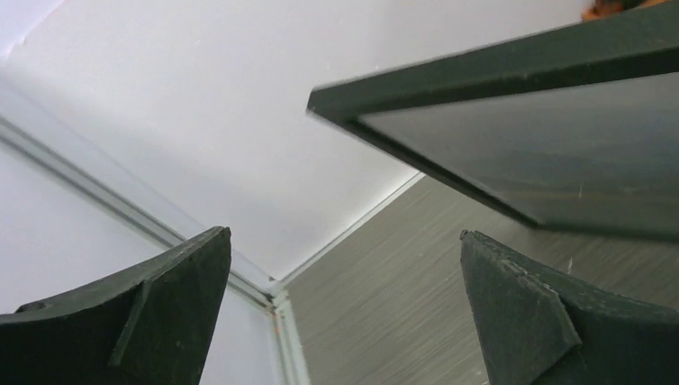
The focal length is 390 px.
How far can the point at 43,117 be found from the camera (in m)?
0.58

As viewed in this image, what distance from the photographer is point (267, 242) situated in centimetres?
80.6

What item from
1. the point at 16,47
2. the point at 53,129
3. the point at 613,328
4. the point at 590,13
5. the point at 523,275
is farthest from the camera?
the point at 590,13

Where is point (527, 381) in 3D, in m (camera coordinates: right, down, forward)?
(0.045, 0.045, 0.092)

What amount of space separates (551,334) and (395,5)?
2.118 feet

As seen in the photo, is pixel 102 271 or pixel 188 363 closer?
pixel 188 363

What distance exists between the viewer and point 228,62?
606 millimetres

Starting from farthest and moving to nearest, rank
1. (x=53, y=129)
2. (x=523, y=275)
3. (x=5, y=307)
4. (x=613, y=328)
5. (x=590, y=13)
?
1. (x=590, y=13)
2. (x=53, y=129)
3. (x=5, y=307)
4. (x=523, y=275)
5. (x=613, y=328)

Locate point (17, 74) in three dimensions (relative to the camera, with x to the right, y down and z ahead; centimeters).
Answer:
(-44.4, -16.3, 54.3)

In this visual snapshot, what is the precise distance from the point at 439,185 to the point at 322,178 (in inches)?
8.81

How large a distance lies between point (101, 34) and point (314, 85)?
1.034 feet

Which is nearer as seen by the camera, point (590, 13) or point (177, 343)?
point (177, 343)

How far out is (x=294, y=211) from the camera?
2.571 ft

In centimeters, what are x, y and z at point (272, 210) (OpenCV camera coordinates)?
(-13.1, 3.5, 76.7)

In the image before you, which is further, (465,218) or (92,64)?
(465,218)

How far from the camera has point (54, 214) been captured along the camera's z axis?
0.55m

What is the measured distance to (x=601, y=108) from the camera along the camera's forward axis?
19.0cm

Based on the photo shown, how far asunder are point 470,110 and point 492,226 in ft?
1.43

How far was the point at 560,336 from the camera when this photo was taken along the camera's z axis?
77 millimetres

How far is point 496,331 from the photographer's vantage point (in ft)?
0.36

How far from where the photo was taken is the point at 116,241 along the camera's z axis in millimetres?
615

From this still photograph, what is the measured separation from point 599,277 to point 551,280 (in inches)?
18.99

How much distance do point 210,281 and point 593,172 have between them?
28.8 centimetres
